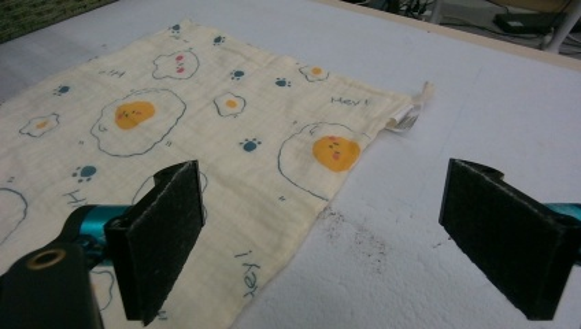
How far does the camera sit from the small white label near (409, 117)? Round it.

25 centimetres

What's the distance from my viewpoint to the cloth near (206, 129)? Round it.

24 centimetres

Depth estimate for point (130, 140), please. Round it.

23 centimetres

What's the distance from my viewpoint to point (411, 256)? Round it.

17 centimetres

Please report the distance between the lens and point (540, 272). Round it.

6 centimetres

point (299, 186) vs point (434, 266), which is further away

point (299, 186)

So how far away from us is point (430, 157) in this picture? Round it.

22 centimetres

